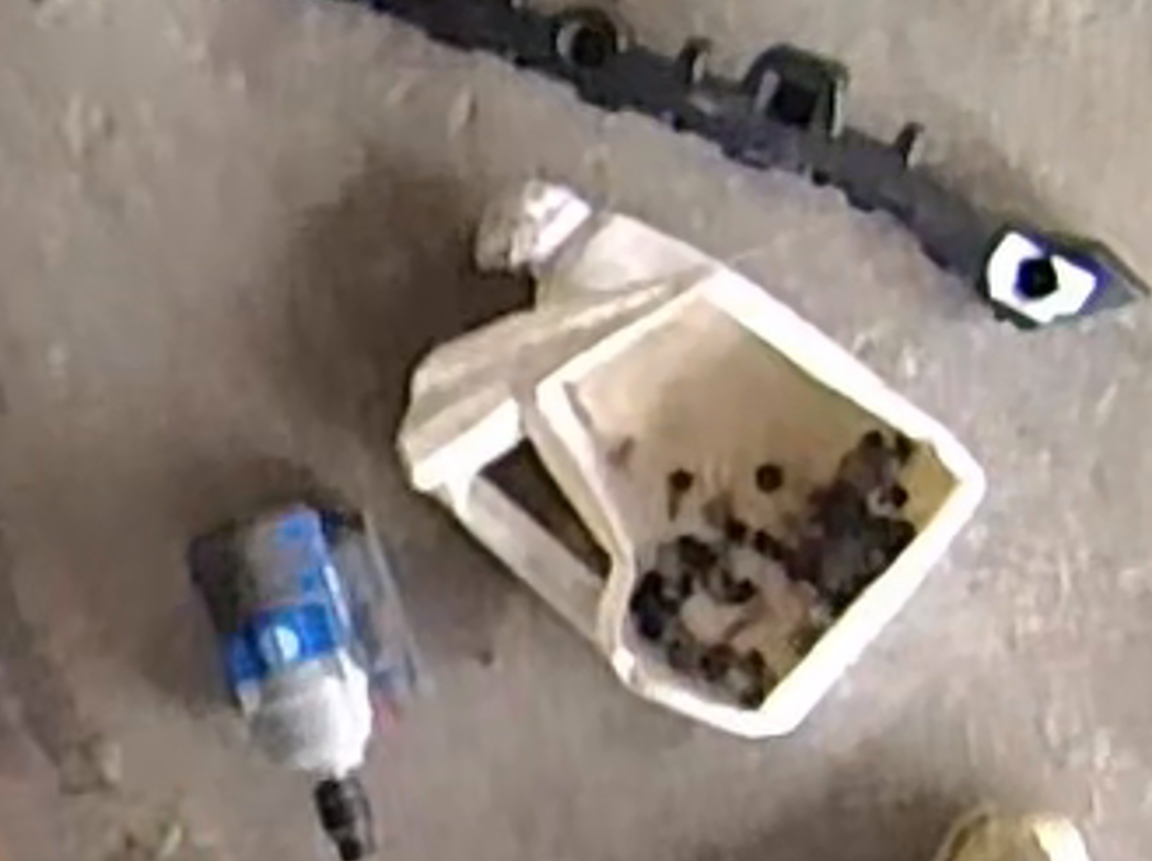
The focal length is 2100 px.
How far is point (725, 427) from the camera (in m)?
1.166
